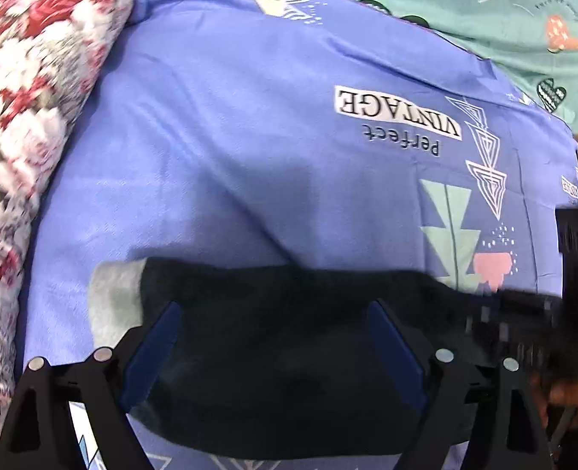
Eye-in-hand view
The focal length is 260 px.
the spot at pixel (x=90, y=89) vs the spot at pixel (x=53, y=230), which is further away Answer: The spot at pixel (x=90, y=89)
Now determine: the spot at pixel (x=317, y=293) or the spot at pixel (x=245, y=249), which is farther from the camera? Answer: The spot at pixel (x=245, y=249)
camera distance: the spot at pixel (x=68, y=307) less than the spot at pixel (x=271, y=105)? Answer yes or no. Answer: Yes
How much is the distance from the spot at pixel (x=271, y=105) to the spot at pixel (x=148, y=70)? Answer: Roughly 152 millimetres
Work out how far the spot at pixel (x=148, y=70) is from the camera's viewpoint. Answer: Roughly 222 millimetres
